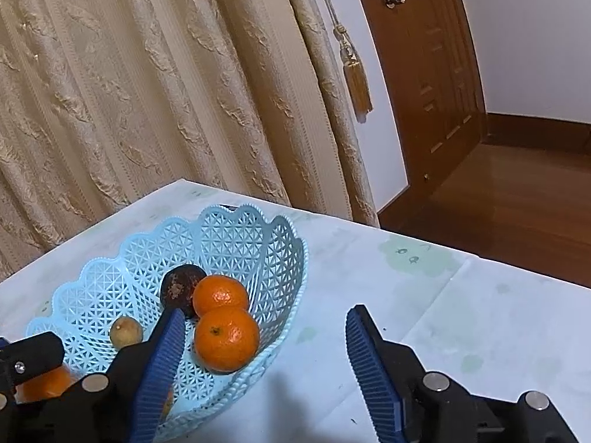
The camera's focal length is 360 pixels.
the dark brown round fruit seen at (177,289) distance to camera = 26.3 cm
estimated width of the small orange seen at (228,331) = 3.7 cm
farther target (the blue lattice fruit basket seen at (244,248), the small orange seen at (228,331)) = The blue lattice fruit basket
